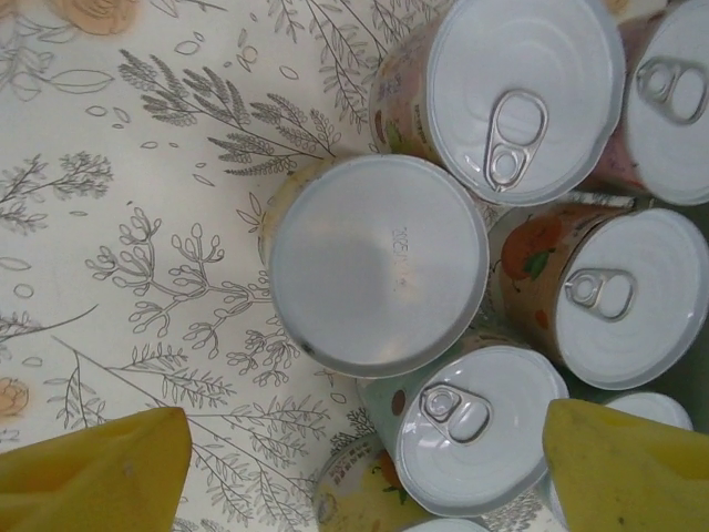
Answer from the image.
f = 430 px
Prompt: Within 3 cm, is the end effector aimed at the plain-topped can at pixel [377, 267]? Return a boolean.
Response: True

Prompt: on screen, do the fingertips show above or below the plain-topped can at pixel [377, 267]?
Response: Below

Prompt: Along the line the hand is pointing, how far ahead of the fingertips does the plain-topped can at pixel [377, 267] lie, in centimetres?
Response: 5.6

